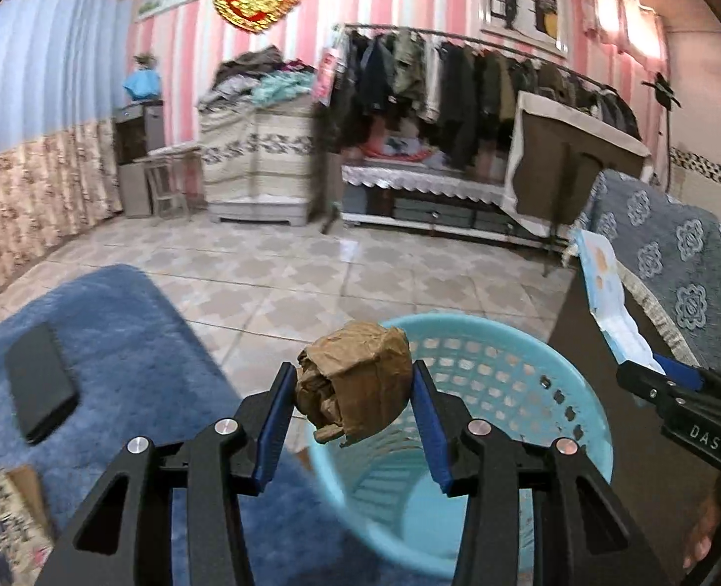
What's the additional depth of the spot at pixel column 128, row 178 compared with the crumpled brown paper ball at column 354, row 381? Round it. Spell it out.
One hundred eighty-six centimetres
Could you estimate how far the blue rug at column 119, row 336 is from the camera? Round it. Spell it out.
Twenty-three centimetres
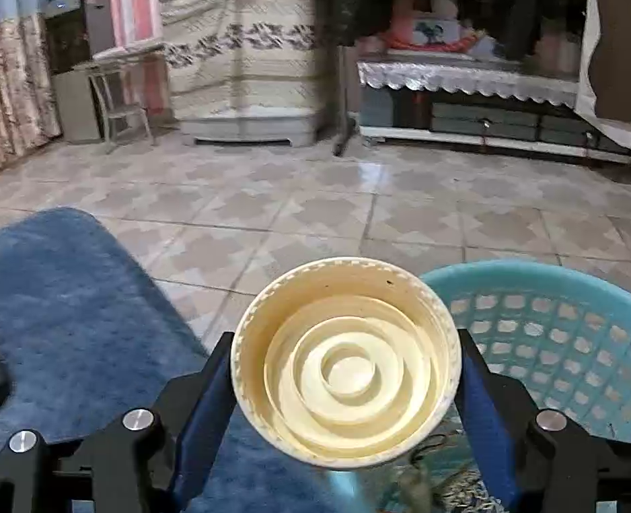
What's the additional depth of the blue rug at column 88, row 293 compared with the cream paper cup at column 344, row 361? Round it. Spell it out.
Eighteen centimetres
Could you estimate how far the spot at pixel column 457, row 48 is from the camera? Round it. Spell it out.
One hundred eighty-seven centimetres
